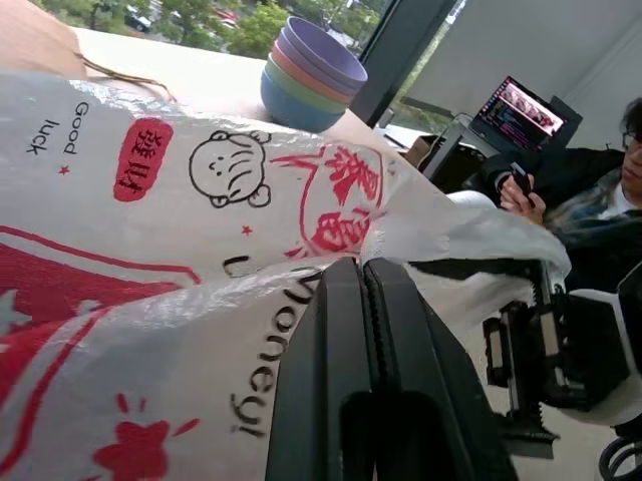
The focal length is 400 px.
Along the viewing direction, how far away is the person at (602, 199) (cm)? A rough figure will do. 99 cm from the camera.
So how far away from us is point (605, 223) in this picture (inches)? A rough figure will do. Depth: 38 in.
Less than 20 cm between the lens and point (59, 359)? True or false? true
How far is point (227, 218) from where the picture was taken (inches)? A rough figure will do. 6 in from the camera.
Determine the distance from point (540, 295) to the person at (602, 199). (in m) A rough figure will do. About 1.01 m.
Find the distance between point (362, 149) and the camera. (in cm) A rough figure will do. It's about 16 cm away.
